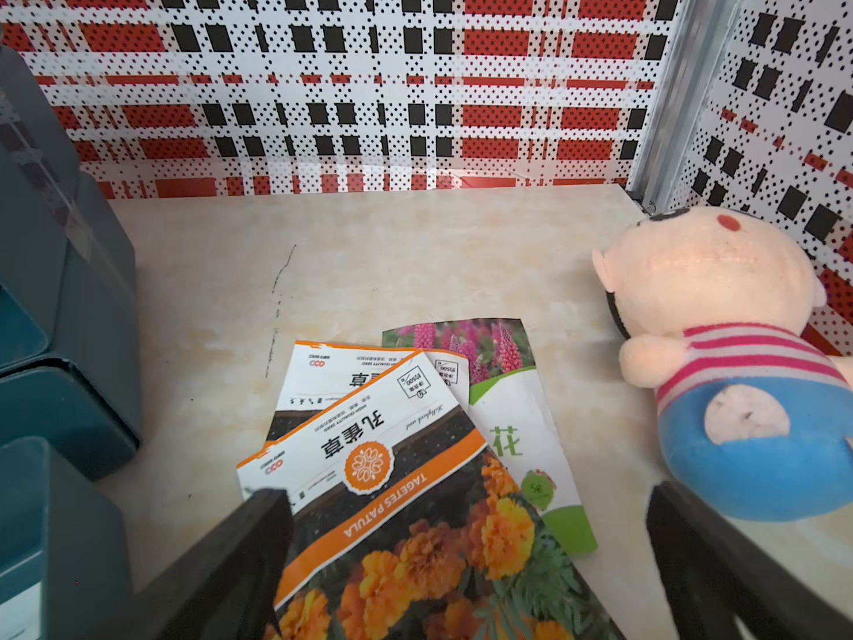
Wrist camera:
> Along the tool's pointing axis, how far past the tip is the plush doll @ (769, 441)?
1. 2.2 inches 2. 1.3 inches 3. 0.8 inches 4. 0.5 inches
1
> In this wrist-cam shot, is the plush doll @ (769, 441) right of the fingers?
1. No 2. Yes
2
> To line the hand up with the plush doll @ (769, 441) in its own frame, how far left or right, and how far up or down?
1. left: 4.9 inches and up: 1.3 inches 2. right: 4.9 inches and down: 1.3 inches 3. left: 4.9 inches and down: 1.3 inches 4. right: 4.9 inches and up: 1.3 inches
2
